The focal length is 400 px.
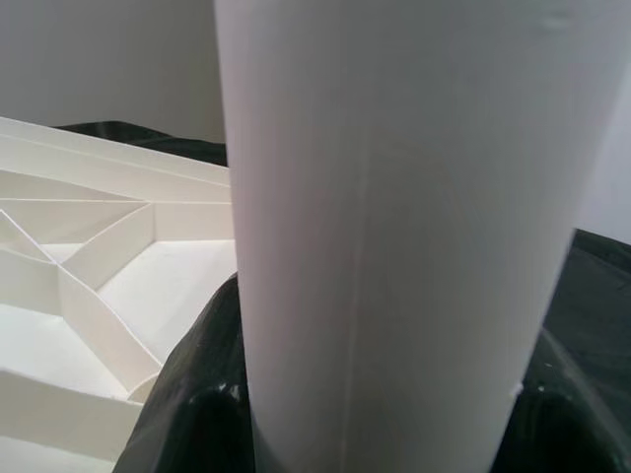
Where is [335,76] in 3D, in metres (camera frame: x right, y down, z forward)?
(0.002, -0.018, 0.046)

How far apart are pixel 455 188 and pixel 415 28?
0.02m

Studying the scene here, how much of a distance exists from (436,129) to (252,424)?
0.05 m

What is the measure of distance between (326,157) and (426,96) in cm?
1.4

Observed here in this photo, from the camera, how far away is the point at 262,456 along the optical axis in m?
0.06

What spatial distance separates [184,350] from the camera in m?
0.06

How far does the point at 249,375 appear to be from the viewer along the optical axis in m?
0.06

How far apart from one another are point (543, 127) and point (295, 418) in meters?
0.05

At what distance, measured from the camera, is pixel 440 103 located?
46 millimetres

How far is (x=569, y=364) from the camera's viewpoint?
0.200 feet

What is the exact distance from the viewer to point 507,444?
0.196ft

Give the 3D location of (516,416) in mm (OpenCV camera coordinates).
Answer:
(30, 28, 59)

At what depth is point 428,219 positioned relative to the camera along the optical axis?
1.99 inches

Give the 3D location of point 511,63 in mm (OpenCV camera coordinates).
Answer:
(22, -19, 44)

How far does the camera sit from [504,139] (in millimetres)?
47

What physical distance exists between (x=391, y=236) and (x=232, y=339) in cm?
3.0

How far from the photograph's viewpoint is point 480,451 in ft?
0.19
